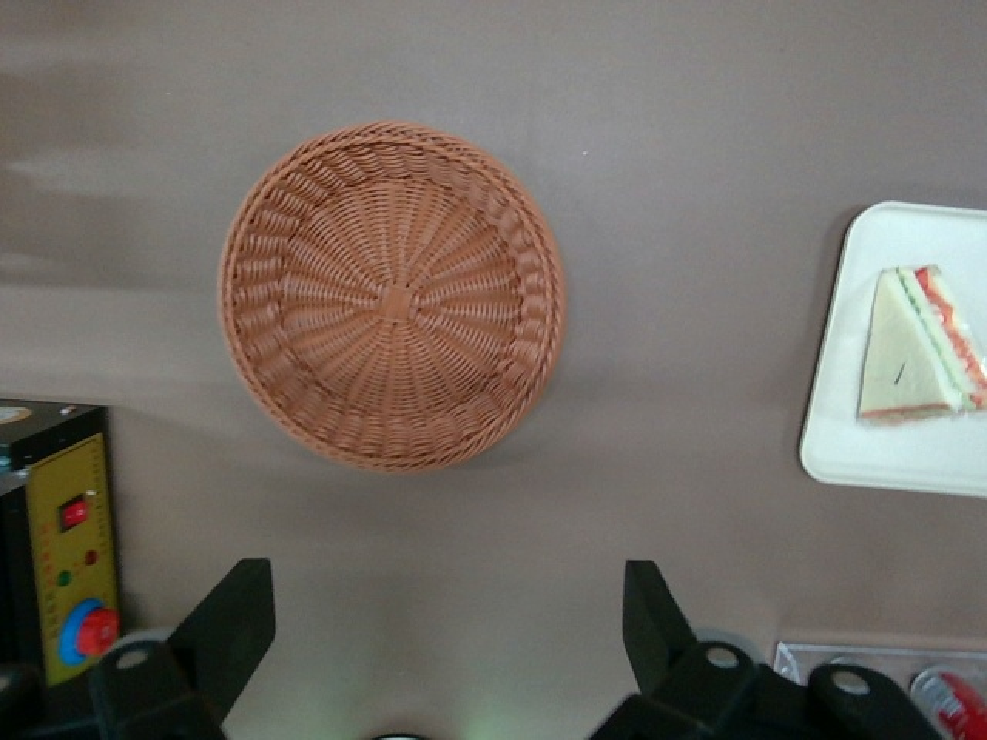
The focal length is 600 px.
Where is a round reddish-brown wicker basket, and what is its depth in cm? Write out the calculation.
Pixel: (392, 289)
Opposite edges: (391, 122), (391, 470)
Apparent span = 470 - 122 = 348 px
True span ≈ 29.2 cm
Depth = focal length · true span / apparent span = 600 · 29.2 / 348 = 50.3 cm
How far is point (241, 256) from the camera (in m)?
0.501
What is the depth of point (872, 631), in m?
0.628
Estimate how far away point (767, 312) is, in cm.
55.7
